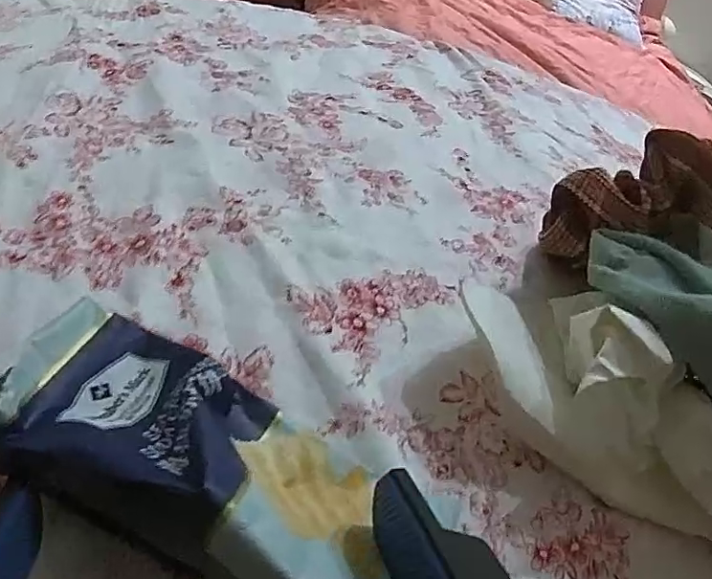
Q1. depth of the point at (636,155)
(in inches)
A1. 15 in

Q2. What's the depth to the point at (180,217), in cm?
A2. 19 cm

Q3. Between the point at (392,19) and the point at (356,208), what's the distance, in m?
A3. 1.15 m

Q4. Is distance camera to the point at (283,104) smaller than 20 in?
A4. yep

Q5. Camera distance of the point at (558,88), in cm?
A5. 42 cm

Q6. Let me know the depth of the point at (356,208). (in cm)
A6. 23 cm

